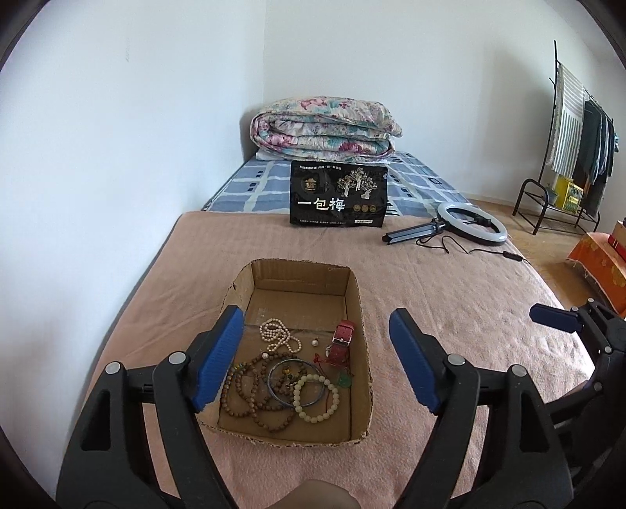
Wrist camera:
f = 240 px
> How long is the black snack bag, as best you can tell? No need to be exact.
roughly 234 mm
> Check whether the black snack bag measures more than 60 mm from side to side.
yes
> how far the black snack bag at (329, 193) from the shallow cardboard box at (309, 296)
No need to be exact.
roughly 266 mm
